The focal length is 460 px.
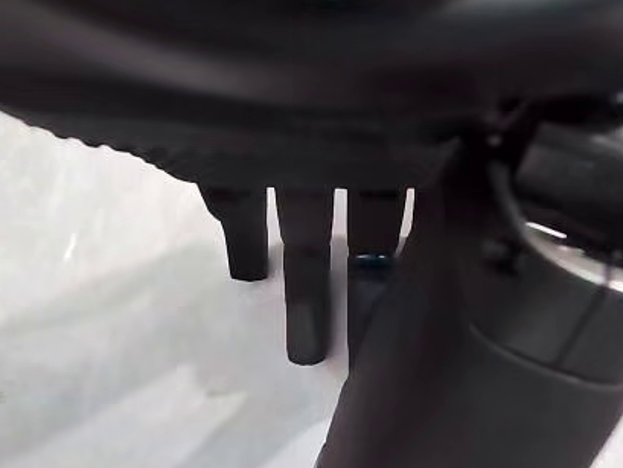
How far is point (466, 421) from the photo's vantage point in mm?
57

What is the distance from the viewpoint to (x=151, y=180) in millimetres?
232

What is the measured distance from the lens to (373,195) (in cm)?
13.2

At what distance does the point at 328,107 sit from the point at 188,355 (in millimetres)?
180

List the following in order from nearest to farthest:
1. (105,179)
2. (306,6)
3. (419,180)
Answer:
(306,6) → (419,180) → (105,179)

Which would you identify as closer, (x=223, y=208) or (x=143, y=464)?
(x=223, y=208)

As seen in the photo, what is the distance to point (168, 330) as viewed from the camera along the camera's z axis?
218 millimetres

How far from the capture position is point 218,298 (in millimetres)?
202

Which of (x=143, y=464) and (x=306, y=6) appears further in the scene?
(x=143, y=464)

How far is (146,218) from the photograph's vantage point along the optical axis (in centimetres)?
23.2

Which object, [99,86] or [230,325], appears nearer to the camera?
[99,86]

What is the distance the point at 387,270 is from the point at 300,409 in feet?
0.22

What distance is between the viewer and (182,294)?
215 millimetres

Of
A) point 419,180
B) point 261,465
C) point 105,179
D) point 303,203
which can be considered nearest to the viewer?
point 419,180

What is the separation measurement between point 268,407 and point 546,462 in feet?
0.46

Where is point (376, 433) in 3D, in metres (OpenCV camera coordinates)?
(0.010, 0.032, 0.069)

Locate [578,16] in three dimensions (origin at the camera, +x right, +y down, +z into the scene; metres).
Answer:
(0.025, -0.020, 0.043)

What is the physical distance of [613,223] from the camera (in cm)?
5.0

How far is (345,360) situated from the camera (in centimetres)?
16.6

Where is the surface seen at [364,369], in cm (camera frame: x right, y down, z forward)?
(0.9, 2.3, 7.6)

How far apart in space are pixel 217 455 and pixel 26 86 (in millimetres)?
175

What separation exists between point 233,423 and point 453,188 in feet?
0.54

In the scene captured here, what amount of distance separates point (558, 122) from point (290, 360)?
14.2cm
